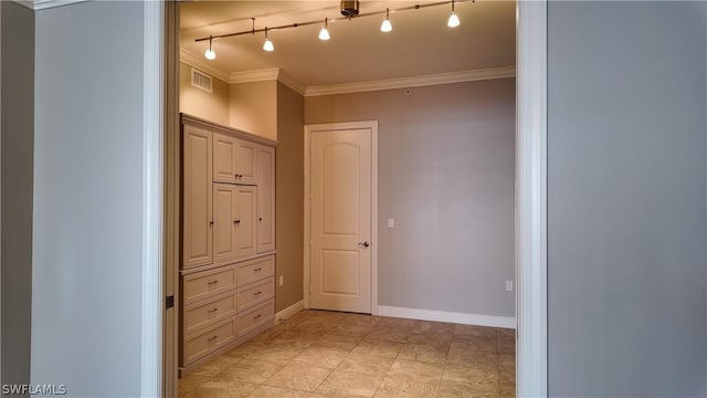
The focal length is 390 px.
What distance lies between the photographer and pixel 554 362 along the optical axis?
4.31ft

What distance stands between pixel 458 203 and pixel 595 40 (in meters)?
3.34

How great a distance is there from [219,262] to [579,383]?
2934 mm

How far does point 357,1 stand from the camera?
9.27 ft

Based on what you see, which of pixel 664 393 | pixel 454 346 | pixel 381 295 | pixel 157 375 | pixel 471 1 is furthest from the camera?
pixel 381 295

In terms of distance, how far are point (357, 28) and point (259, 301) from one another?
9.35 feet

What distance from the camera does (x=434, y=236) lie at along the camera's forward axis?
4.62 m

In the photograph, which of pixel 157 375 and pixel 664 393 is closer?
pixel 664 393

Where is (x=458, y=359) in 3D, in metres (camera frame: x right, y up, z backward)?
(0.94, -1.44, -3.49)

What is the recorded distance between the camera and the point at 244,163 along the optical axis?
3867 millimetres

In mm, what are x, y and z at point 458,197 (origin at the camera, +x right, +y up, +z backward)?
(1228, 19, -4543)

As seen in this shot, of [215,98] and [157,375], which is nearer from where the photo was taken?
[157,375]

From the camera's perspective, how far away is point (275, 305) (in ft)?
14.7

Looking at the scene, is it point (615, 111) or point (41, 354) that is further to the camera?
point (41, 354)

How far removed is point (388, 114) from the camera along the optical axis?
4812 millimetres

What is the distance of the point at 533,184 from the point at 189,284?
9.06 ft

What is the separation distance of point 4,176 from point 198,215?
151 cm

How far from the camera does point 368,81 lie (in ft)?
15.7

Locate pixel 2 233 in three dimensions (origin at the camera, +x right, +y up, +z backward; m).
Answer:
(-1.59, -0.16, -1.77)

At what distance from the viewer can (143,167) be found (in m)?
1.69

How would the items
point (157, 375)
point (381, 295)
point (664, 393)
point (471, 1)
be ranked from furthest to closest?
point (381, 295) → point (471, 1) → point (157, 375) → point (664, 393)

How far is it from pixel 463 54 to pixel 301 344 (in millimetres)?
3306

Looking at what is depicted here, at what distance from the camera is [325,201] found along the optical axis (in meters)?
5.11
